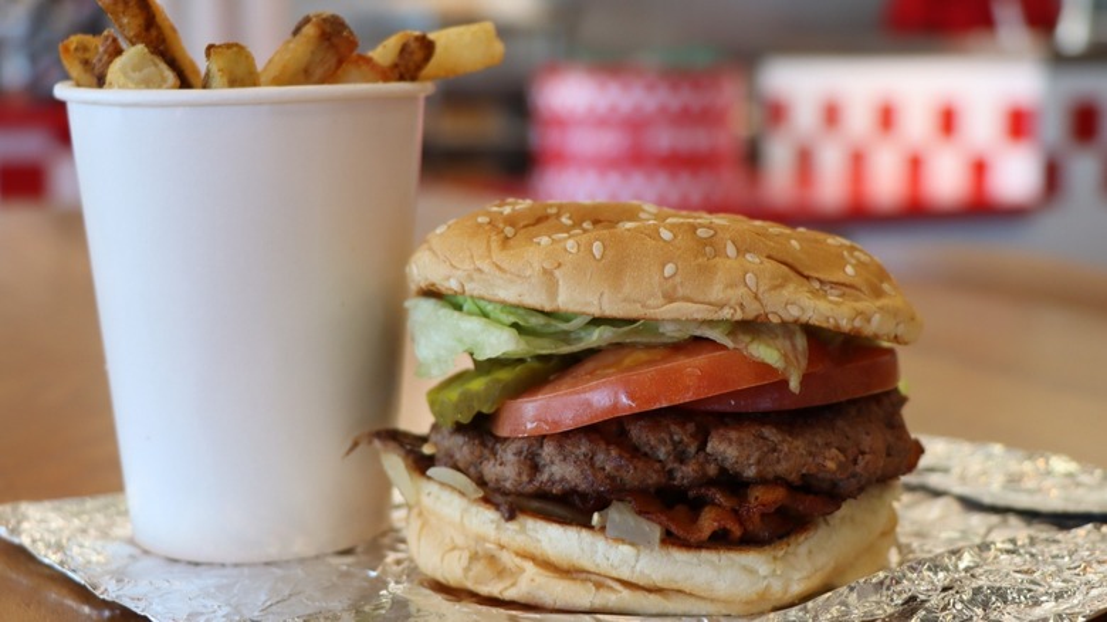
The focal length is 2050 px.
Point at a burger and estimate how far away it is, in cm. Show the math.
Pixel: (652, 408)
Opposite edges: (375, 433), (903, 421)
Span in pixels = sqrt((903 - 375)**2 + (433 - 421)**2) = 528 px
Physical span ~ 11.3 cm
Distance = focal length * physical span / span in pixels = 2050 * 11.3 / 528 = 43.9 cm
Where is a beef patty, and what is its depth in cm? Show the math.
Pixel: (694, 450)
Opposite edges: (434, 459), (920, 446)
Span in pixels = sqrt((920 - 434)**2 + (459 - 446)**2) = 486 px
Physical span ~ 10.4 cm
Distance = focal length * physical span / span in pixels = 2050 * 10.4 / 486 = 43.9 cm
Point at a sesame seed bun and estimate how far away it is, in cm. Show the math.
Pixel: (663, 269)
Opposite edges: (420, 247), (901, 294)
Span in pixels = sqrt((901 - 420)**2 + (294 - 247)**2) = 483 px
Physical span ~ 10.2 cm
Distance = focal length * physical span / span in pixels = 2050 * 10.2 / 483 = 43.3 cm
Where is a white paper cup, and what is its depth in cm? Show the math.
Pixel: (250, 306)
Opposite edges: (250, 88), (254, 561)
Span in pixels = sqrt((254 - 250)**2 + (561 - 88)**2) = 473 px
Physical span ~ 10.5 cm
Distance = focal length * physical span / span in pixels = 2050 * 10.5 / 473 = 45.5 cm
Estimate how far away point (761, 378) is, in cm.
43.1
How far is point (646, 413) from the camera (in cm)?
44.0
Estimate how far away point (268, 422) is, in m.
0.46
